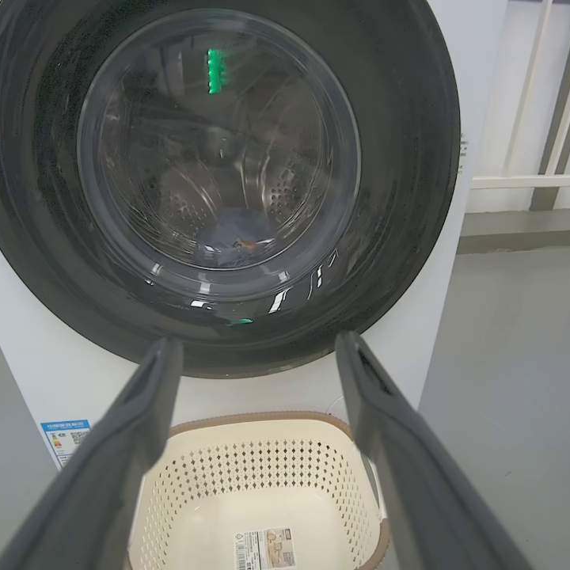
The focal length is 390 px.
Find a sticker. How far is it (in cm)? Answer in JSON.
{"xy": [265, 551], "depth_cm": 48.7}
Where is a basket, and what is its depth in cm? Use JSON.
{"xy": [258, 497], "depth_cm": 55.0}
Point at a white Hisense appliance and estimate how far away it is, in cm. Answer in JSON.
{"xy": [198, 155], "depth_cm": 41.1}
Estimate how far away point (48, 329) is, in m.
0.45
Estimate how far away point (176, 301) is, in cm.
44.9
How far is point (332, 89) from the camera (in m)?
0.37
